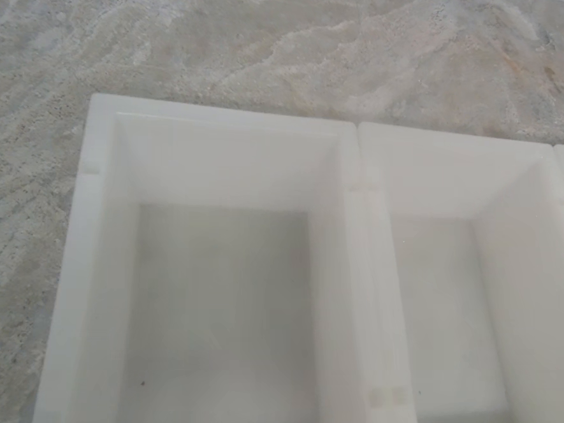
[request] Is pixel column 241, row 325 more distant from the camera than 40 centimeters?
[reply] No
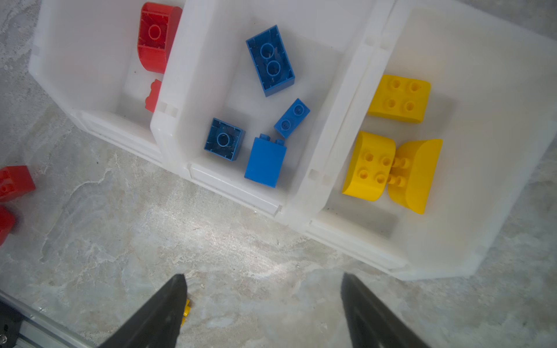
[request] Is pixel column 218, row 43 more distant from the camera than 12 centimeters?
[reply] Yes
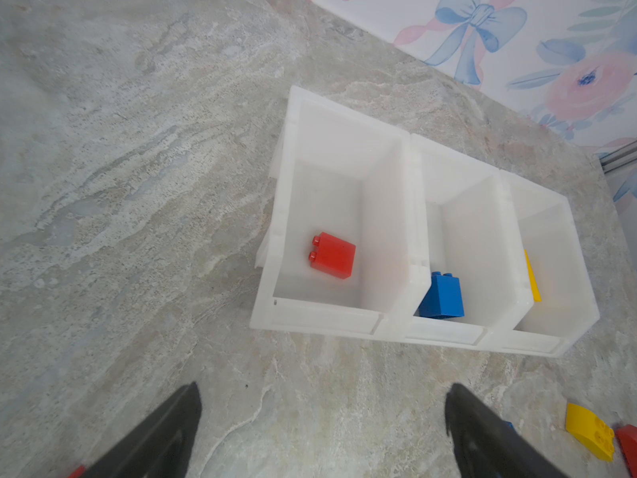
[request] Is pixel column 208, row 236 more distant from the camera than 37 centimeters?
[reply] No
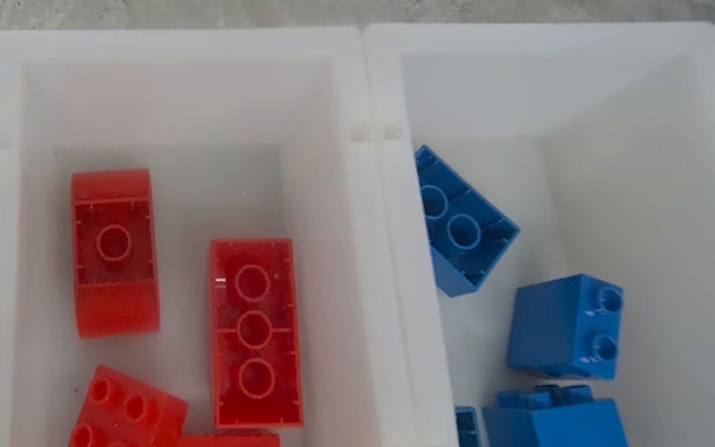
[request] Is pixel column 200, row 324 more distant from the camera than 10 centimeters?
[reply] Yes
